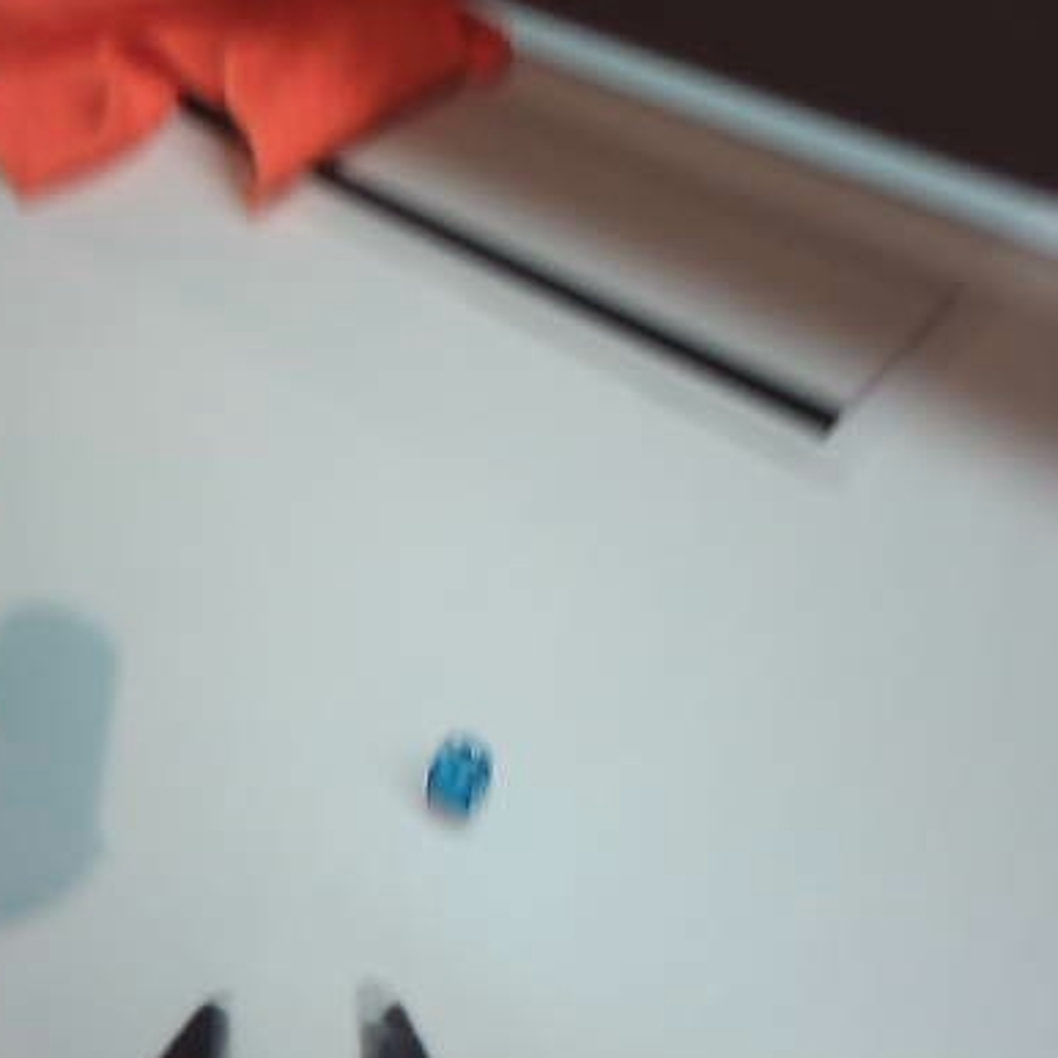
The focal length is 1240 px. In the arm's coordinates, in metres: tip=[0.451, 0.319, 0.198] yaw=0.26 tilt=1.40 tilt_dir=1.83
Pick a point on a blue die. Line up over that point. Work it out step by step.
Blue die: pixel (459, 782)
Going straight down, the gripper lands: below the image
Offset right in the image ≈ 0.019 m
Offset up in the image ≈ 0.124 m
Image right, in the arm's axes = (cos(yaw), sin(yaw)) = (cos(0.26), sin(0.26)) = (0.966, 0.257)
Image up, in the arm's axes = (-sin(yaw), cos(yaw)) = (-0.257, 0.966)
Move = offset right × image right + offset up × image up = 0.019 × (0.966, 0.257) + 0.124 × (-0.257, 0.966) = (-0.014, 0.125) m
Goal = tip + move = (0.451, 0.319) + (-0.014, 0.125) = (0.437, 0.444) m
Length of the move = √((-0.014)² + 0.125²) = 0.126 m
Lined up already (within 0.02 m)? 0.126 ≥ 0.02, so no
